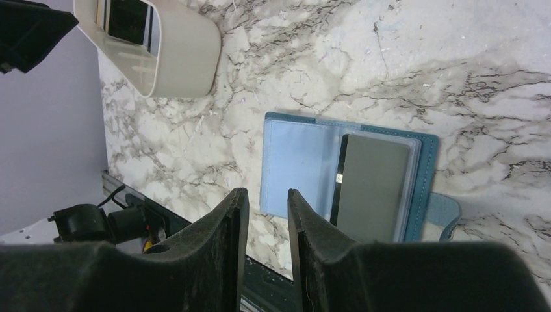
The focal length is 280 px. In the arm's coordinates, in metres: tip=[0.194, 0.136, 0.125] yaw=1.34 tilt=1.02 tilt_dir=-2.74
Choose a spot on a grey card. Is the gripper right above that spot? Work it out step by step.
Grey card: pixel (373, 168)
Going straight down, the gripper lands at: (361, 170)
Error right in the image ≈ 0.010 m
Error up in the image ≈ 0.002 m
Image right, in the arm's axes = (cos(yaw), sin(yaw)) = (cos(1.34), sin(1.34)) = (0.229, 0.973)
Image up, in the arm's axes = (-sin(yaw), cos(yaw)) = (-0.973, 0.229)
Move = error right · image right + error up · image up = 0.010 · (0.229, 0.973) + 0.002 · (-0.973, 0.229) = (0.000, 0.010) m
Target = tip + move = (0.194, 0.136) + (0.000, 0.010) = (0.194, 0.146) m
Distance to move = √(0.000² + 0.010²) = 0.010 m
Lined up (within 0.02 m)? 0.010 < 0.02, so yes
